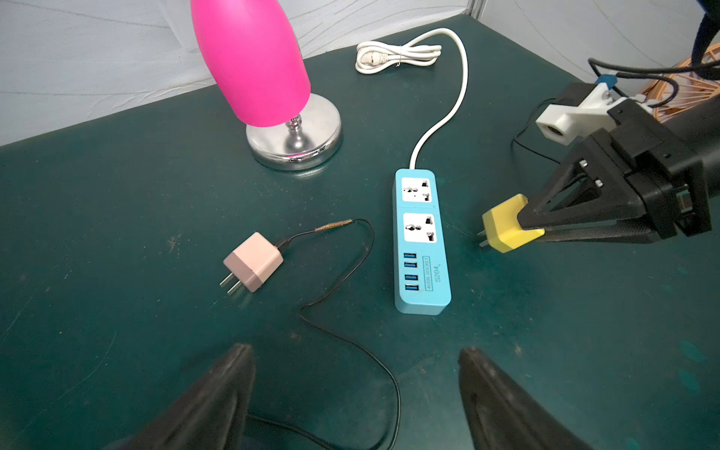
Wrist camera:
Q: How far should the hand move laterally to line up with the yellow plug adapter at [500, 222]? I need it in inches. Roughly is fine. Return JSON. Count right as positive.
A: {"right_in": 6}
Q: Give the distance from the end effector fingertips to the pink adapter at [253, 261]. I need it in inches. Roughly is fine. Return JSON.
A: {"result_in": 8}
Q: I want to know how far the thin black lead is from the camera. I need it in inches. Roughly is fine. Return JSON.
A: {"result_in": 12}
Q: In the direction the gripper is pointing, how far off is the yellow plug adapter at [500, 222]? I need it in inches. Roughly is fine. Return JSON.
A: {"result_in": 6}
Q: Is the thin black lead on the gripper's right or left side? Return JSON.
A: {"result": "right"}
